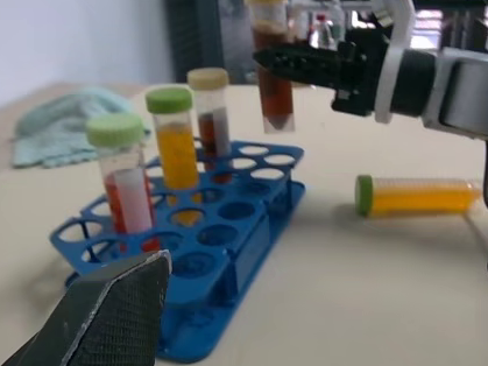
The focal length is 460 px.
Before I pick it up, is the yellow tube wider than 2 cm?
Yes.
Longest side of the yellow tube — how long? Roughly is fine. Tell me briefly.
11 cm.
